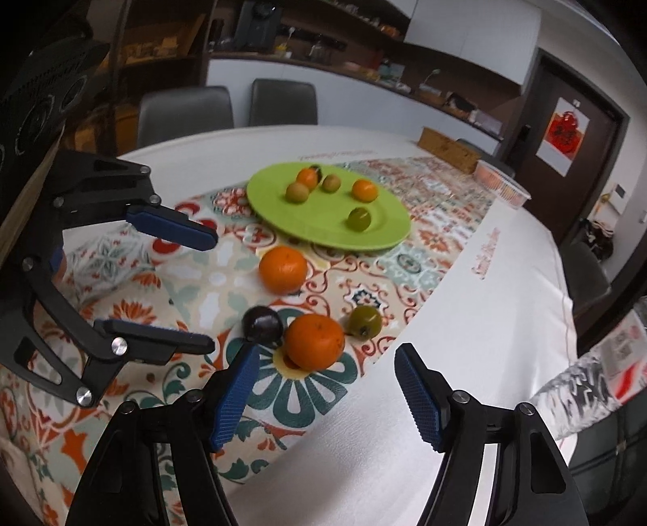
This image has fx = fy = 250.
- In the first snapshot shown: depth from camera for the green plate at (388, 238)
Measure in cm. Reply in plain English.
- 27.2cm.
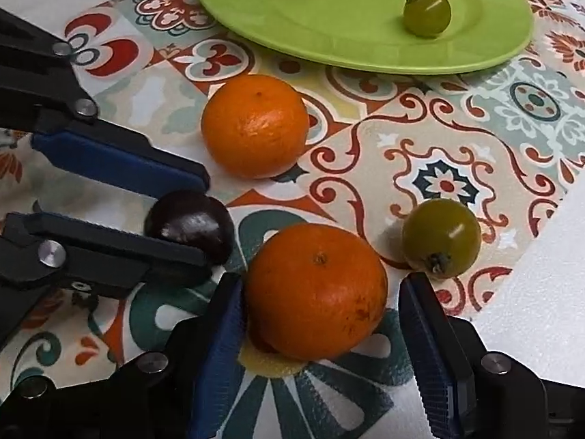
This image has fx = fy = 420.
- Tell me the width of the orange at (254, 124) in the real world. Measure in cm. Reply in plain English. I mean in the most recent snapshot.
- Close to 3.9cm.
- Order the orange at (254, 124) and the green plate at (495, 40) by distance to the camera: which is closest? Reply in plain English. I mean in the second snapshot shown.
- That would be the orange.
